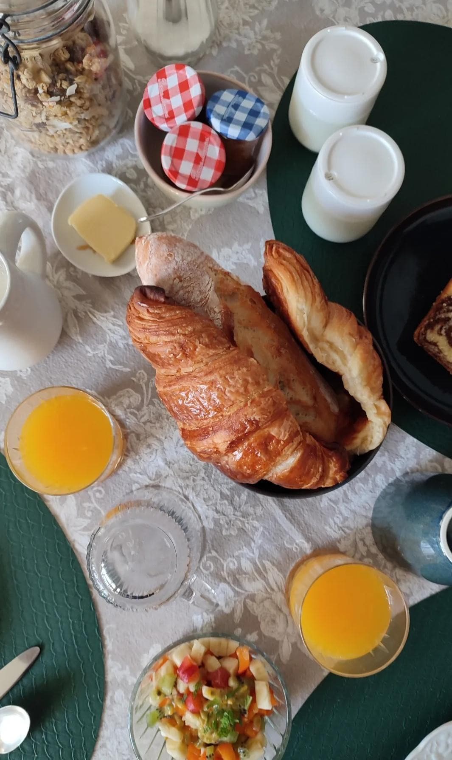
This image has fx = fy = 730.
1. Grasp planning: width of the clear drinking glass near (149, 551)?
4 inches
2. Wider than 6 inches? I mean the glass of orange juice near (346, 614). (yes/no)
no
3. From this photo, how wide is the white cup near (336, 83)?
2 inches
